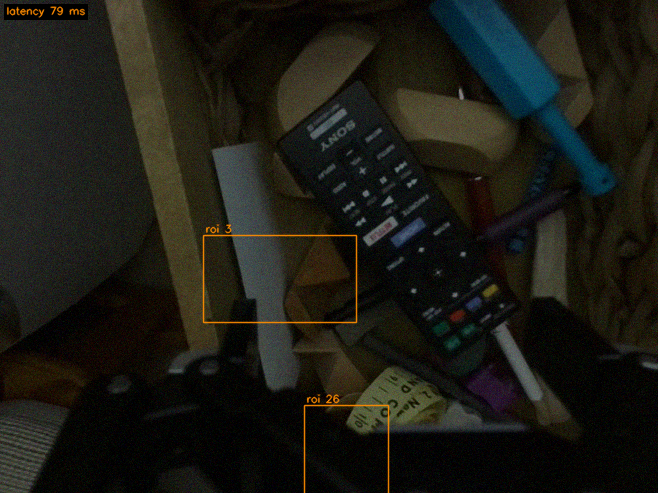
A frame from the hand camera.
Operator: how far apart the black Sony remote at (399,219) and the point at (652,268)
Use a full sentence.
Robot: Taking depth into account, the black Sony remote at (399,219) and the point at (652,268) are 0.105 metres apart.
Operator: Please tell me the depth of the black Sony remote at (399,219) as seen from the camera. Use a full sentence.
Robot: Looking through the camera, the black Sony remote at (399,219) is about 0.216 metres away.
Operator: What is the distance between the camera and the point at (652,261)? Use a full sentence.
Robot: The depth of the point at (652,261) is 0.215 metres.
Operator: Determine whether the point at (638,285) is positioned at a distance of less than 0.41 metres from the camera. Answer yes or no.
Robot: Yes
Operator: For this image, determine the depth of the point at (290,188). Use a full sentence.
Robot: The point at (290,188) appears at a camera distance of 0.249 metres.
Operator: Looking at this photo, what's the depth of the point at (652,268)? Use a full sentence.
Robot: The photo places the point at (652,268) at a depth of 0.215 metres.
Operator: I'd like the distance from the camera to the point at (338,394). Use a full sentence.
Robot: The distance from the camera to the point at (338,394) is 0.282 metres.
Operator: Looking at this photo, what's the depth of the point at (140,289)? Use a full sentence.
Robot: The point at (140,289) has a depth from the camera of 0.880 metres.
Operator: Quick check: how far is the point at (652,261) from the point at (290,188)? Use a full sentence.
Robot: From the point at (652,261) to the point at (290,188) it is 0.159 metres.
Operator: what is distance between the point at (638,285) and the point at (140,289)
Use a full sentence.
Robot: As the crow flies, the point at (638,285) to the point at (140,289) is 0.808 metres.
